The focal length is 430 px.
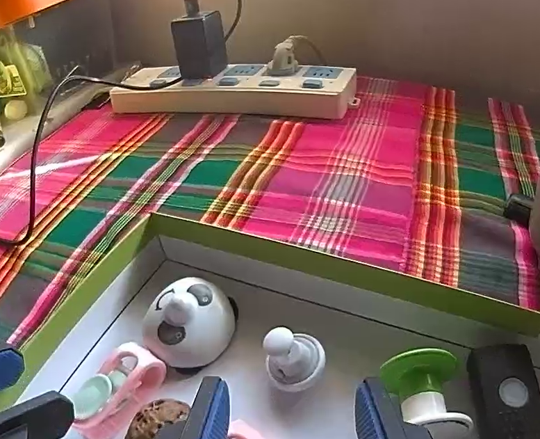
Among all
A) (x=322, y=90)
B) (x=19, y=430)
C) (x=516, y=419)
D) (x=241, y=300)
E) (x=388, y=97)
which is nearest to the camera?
(x=19, y=430)

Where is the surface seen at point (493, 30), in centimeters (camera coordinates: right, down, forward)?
(23.9, -21.8, 39.3)

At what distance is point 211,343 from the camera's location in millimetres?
181

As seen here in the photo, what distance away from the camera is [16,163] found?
38.5 cm

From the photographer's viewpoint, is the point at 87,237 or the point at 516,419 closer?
the point at 516,419

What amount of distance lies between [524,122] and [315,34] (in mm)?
263

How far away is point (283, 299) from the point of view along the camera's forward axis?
0.209 meters

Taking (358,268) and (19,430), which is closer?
(19,430)

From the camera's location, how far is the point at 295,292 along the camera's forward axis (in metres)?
0.206

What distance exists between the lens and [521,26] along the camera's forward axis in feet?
1.231

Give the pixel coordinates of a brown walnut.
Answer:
(153, 424)

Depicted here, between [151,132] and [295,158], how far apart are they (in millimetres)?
152

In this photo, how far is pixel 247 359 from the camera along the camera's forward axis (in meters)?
0.184

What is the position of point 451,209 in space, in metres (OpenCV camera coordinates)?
(0.113, -0.009, 0.253)

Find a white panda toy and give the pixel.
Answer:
[188,322]

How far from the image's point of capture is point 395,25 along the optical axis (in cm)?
44.3

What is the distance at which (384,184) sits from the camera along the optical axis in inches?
11.21

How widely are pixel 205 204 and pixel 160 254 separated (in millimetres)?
58

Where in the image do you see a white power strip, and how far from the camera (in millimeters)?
[236,90], 381 millimeters

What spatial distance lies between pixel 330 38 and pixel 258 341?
1.344ft

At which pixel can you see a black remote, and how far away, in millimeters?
(513, 416), 126 millimeters
